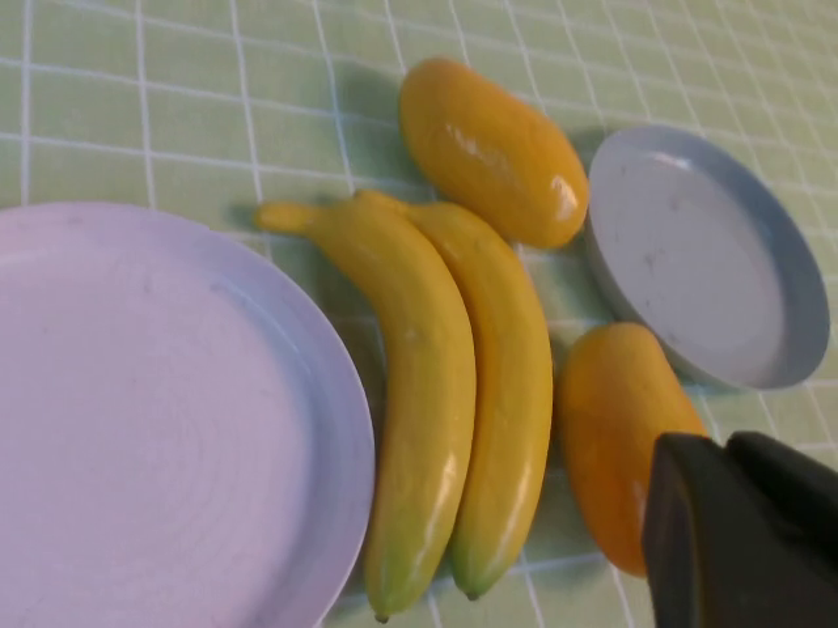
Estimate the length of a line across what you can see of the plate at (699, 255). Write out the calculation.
Physical span ≈ 16.9 cm
Edge pixels: (596, 155), (812, 372)
Span in pixels = √((812 - 596)² + (372 - 155)²) = 306 px
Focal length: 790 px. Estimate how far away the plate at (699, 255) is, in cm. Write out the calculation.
Depth = focal length · physical span / span in pixels = 790 · 16.9 / 306 = 43.6 cm
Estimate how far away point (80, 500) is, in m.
0.266
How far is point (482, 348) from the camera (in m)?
0.333
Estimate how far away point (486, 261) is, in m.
0.349
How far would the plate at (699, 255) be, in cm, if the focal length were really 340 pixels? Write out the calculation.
Depth = focal length · physical span / span in pixels = 340 · 16.9 / 306 = 18.8 cm
